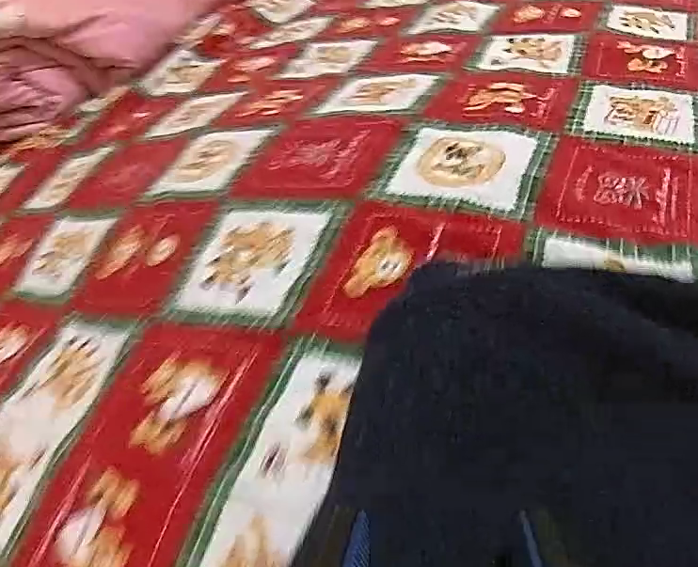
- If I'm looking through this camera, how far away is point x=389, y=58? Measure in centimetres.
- ~50.6 cm
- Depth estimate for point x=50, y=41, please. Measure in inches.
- ~25.9 in
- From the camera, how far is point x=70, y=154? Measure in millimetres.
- ~567 mm
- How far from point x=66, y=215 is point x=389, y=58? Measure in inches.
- ~12.5 in
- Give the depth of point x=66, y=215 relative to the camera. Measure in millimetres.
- ~464 mm
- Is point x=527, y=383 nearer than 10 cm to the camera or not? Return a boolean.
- false
